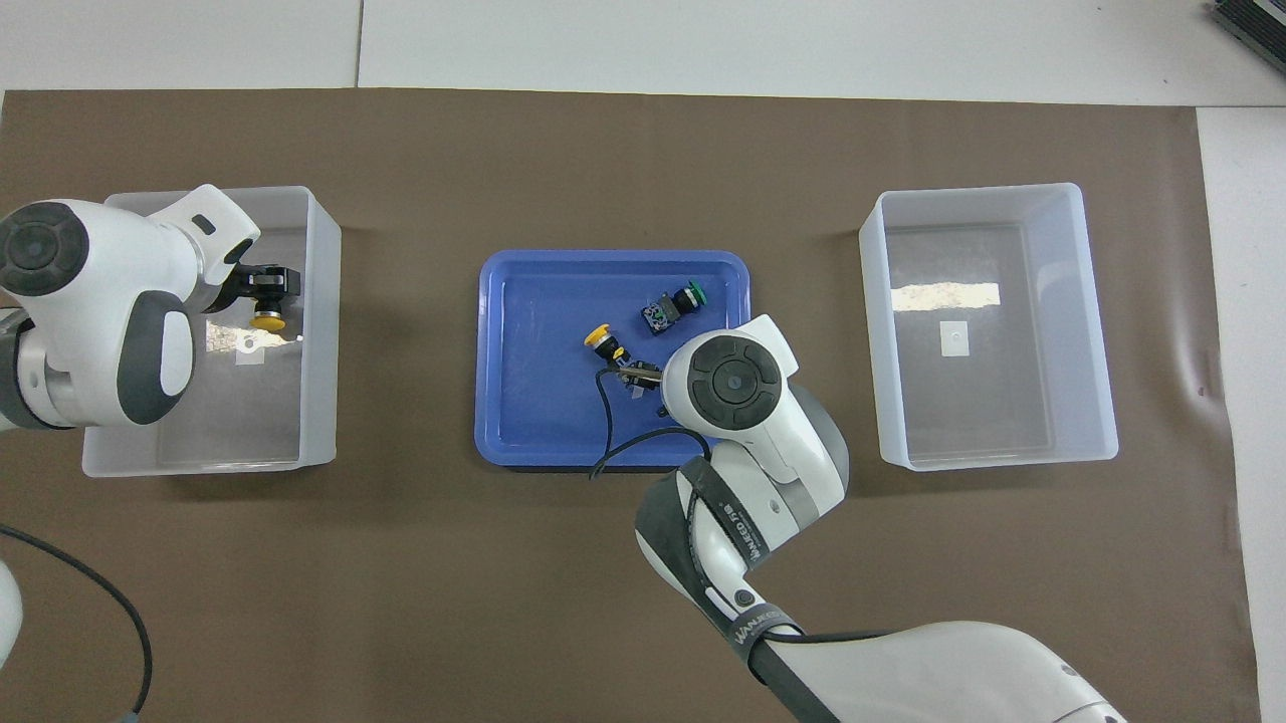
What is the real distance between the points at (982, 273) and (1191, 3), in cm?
51.6
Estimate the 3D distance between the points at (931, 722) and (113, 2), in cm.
127.1
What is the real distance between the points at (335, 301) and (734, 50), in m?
0.63
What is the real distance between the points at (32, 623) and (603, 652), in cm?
68.1
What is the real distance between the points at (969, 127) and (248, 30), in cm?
98.8
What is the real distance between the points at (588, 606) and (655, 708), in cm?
14.3
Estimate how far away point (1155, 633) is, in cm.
84.5
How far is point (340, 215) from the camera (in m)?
0.89
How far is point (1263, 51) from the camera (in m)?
0.94
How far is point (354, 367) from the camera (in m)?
0.87
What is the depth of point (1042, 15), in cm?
96.3
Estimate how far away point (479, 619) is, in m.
0.84
